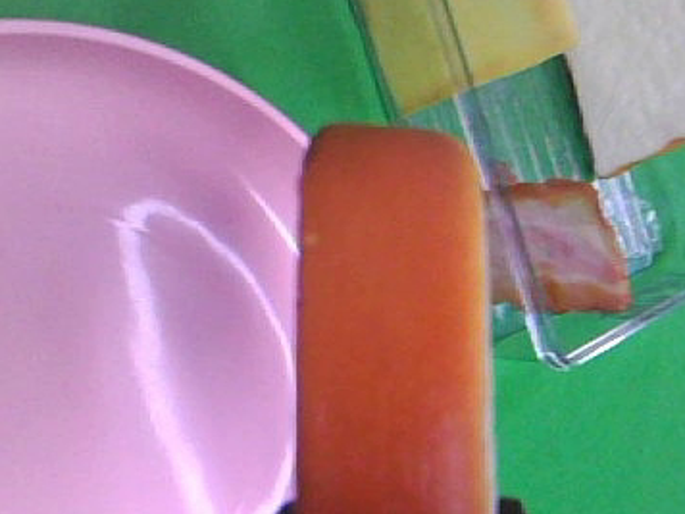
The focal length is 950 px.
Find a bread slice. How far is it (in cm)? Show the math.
Pixel: (393, 513)
Edges: (297, 473), (493, 473)
Apparent span = 493 − 297 = 196 px
True span ≈ 1.8 cm
Distance = focal length × true span ÷ apparent span = 950 × 1.8 ÷ 196 = 8.7 cm
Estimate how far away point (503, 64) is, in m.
0.30
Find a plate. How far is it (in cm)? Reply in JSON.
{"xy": [39, 245], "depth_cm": 26.2}
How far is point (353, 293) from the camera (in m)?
0.09
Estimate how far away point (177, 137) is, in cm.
28.1
